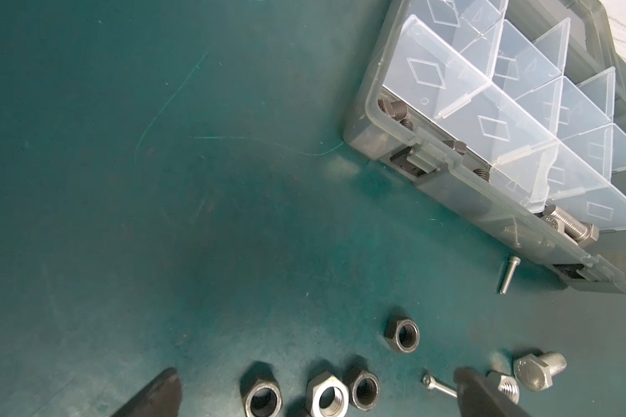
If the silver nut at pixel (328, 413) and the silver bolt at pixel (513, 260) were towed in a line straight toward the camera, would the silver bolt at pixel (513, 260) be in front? No
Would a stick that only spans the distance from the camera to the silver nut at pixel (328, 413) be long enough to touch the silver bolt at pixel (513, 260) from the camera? No
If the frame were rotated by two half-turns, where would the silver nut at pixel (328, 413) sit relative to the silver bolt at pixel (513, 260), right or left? Left
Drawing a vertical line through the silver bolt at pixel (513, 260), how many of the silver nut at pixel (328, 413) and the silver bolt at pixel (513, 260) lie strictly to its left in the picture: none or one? One
